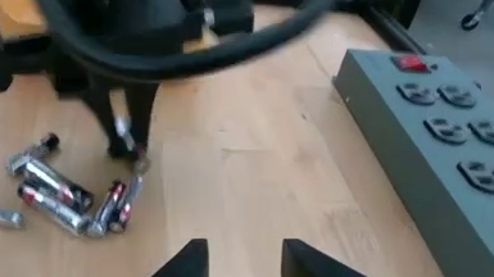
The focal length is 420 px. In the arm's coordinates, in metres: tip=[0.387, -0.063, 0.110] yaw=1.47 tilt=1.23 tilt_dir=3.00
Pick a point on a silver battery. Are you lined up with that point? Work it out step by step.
Silver battery: at (73, 221)
Going straight down, the gripper lands: below the image
Gap right in the image ~ -0.076 m
Gap up in the image ~ 0.098 m
Image right, in the arm's axes = (cos(yaw), sin(yaw)) = (cos(1.47), sin(1.47)) = (0.101, 0.995)
Image up, in the arm's axes = (-sin(yaw), cos(yaw)) = (-0.995, 0.101)
Move = gap right * image right + gap up * image up = -0.076 * (0.101, 0.995) + 0.098 * (-0.995, 0.101) = (-0.105, -0.066) m
Goal = tip + move = (0.387, -0.063) + (-0.105, -0.066) = (0.282, -0.129) m
Distance to move = sqrt((-0.105)**2 + (-0.066)**2) = 0.124 m
Lined up (within 0.02 m)? 0.124 >= 0.02, so no
